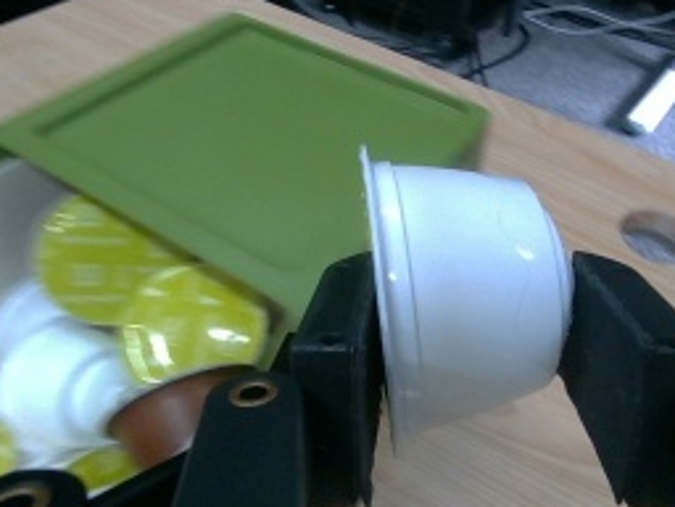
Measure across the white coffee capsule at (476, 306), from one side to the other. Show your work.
Real span: about 4.1 cm
Edge pixels: (460, 169), (488, 408)
Span in the image = sqrt((488 - 460)^2 + (408 - 169)^2) = 241 px
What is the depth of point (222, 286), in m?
0.219
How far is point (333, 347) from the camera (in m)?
0.071
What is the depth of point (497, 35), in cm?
170.3
